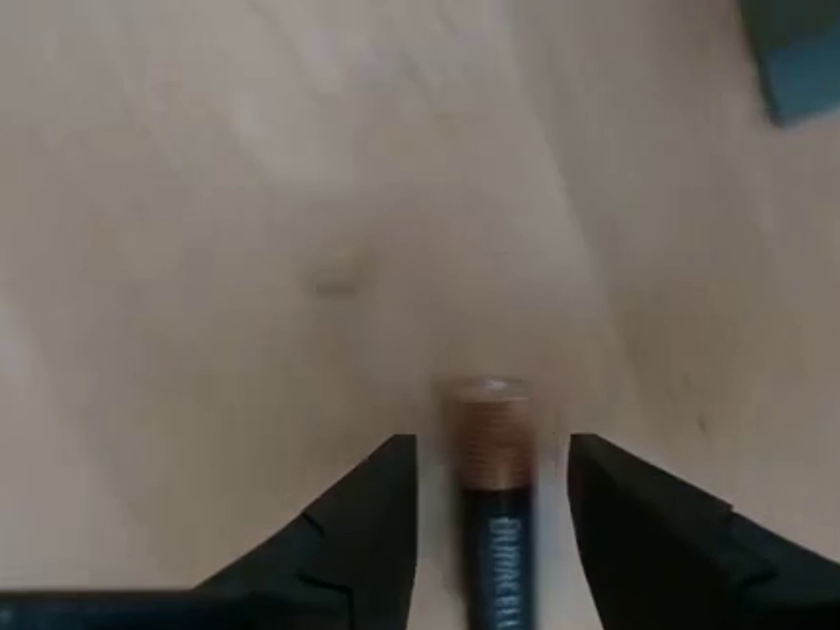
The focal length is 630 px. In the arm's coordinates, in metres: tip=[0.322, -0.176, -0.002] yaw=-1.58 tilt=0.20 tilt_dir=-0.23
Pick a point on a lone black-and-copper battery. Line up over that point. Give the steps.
Lone black-and-copper battery: pixel (491, 522)
Where the gripper would land: (494, 458)
Error right in the image ≈ -0.001 m
Error up in the image ≈ -0.009 m
Image right, in the arm's axes = (cos(yaw), sin(yaw)) = (cos(-1.58), sin(-1.58)) = (-0.009, -1.000)
Image up, in the arm's axes = (-sin(yaw), cos(yaw)) = (1.000, -0.009)
Move = error right · image right + error up · image up = -0.001 · (-0.009, -1.000) + (-0.009) · (1.000, -0.009) = (-0.009, 0.001) m
Target = tip + move = (0.322, -0.176) + (-0.009, 0.001) = (0.313, -0.175) m
Length of the move = √((-0.009)² + 0.001²) = 0.009 m
Lined up to begin with (within 0.02 m)? 0.009 < 0.02, so yes
